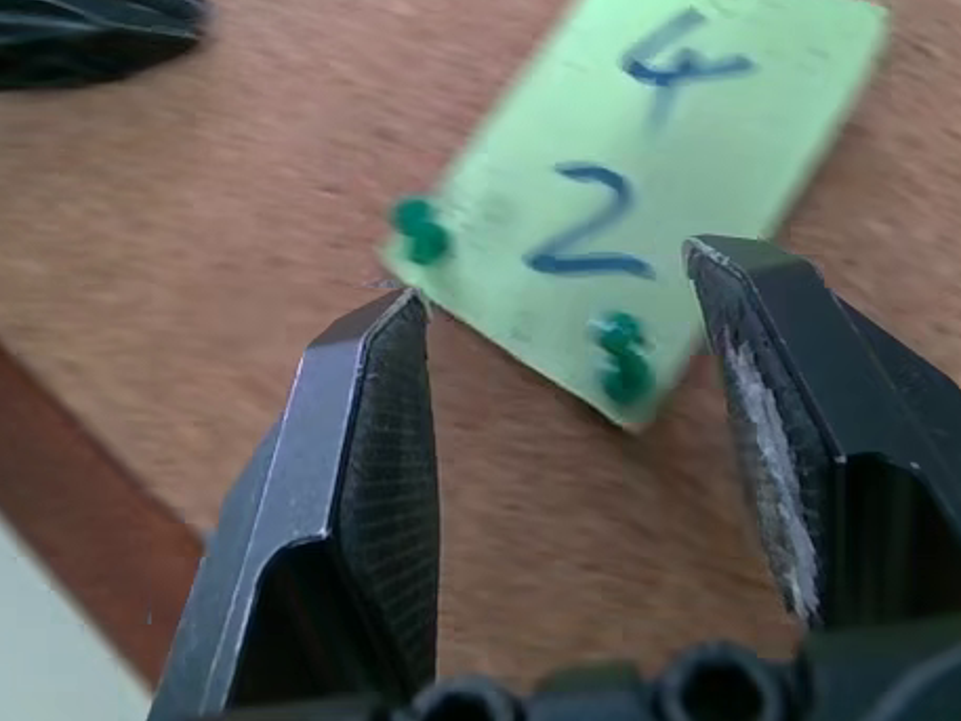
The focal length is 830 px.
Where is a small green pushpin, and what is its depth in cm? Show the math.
Pixel: (411, 217)
Opposite edges: (404, 198), (436, 262)
Apparent span = sqrt((436 - 404)^2 + (262 - 198)^2) = 72 px
True span ≈ 1.2 cm
Distance from the camera = focal length * true span / apparent span = 830 * 1.2 / 72 = 13.8 cm
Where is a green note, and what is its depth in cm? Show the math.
Pixel: (690, 91)
Opposite edges: (527, 70), (773, 231)
Apparent span = sqrt((773 - 527)^2 + (231 - 70)^2) = 294 px
True span ≈ 5.4 cm
Distance from the camera = focal length * true span / apparent span = 830 * 5.4 / 294 = 15.2 cm
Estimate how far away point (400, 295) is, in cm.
11.5
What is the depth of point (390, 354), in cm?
9.7
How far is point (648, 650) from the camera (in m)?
0.111
